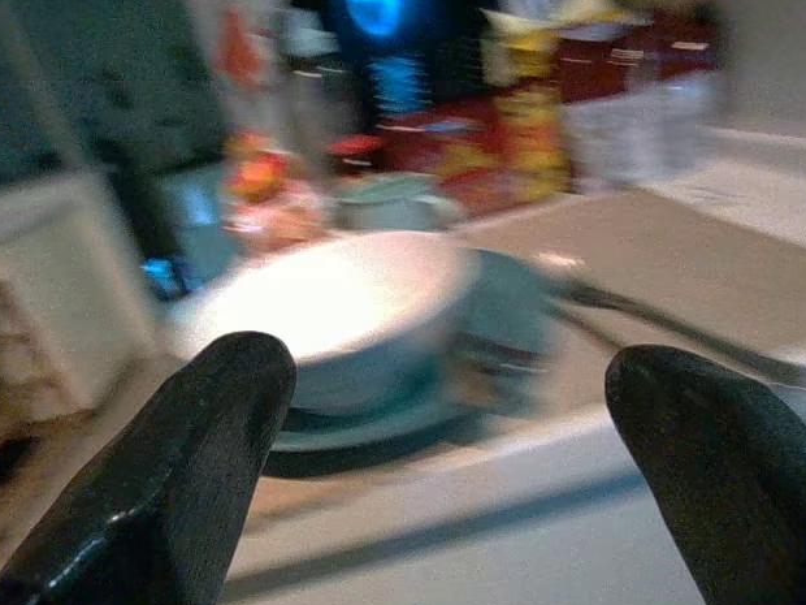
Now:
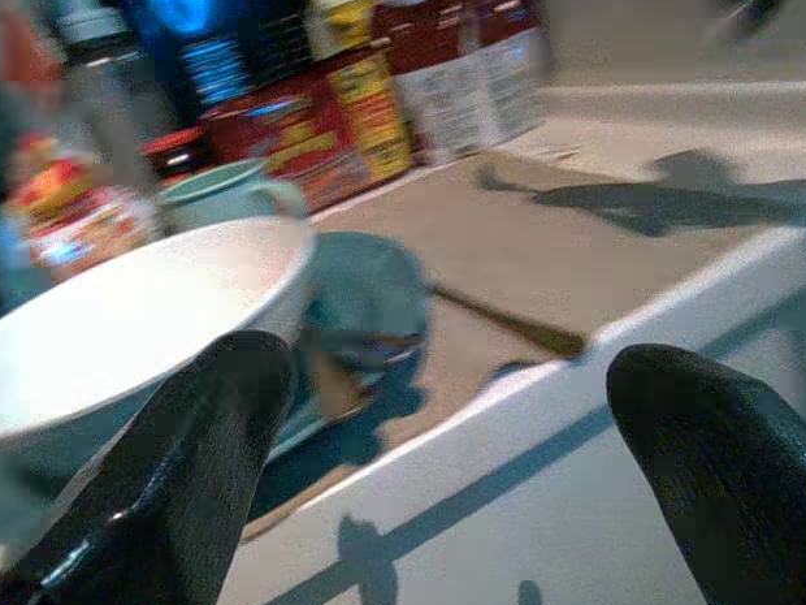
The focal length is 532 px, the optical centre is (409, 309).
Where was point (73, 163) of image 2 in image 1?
[275, 157]
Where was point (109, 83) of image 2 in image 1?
[311, 91]
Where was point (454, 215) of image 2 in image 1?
[596, 248]
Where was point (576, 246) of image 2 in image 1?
[711, 300]
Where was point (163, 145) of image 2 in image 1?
[347, 149]
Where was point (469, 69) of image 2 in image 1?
[641, 107]
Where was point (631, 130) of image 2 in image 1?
[804, 187]
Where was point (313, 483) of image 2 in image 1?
[433, 458]
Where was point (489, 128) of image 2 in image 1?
[649, 164]
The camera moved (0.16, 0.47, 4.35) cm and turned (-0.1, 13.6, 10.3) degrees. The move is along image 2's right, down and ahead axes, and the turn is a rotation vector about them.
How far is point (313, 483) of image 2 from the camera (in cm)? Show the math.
In image 1: (433, 458)
Lens distortion: small
Corrected for the turn = (433, 458) rotated by (0.1, -13.6, -10.3) degrees = (333, 463)
Disparity in x = 333 - 313 = 20 px
Pixels from centre = 333 - 409 = -76 px
Depth = (focal length * move right - pixels from centre * move ahead) / disparity = (532 * 0.16 - (-76) * 4.35) / 20 = (85.12 - (-330.6)) / 20 = 415.72 / 20 = 20.8 cm
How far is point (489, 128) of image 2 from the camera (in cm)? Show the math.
In image 1: (649, 164)
Lens distortion: small
Corrected for the turn = (649, 164) rotated by (0.1, -13.6, -10.3) degrees = (483, 146)
Disparity in y = 146 - 128 = 18 px
Pixels from centre = 146 - 309 = -163 px
Depth = (focal length * move down - pixels from centre * move ahead) / disparity = (532 * 0.47 - (-163) * 4.35) / 18 = (250.04 - (-709.05)) / 18 = 959.09 / 18 = 53.3 cm
